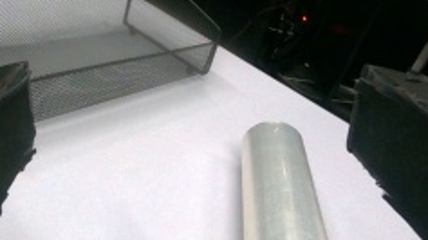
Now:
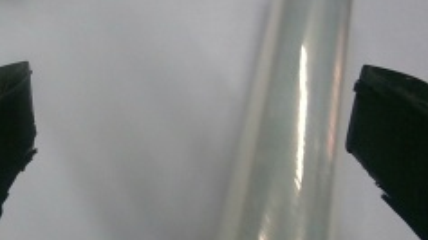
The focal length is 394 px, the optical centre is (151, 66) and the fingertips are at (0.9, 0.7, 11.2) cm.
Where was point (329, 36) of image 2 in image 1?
[296, 167]
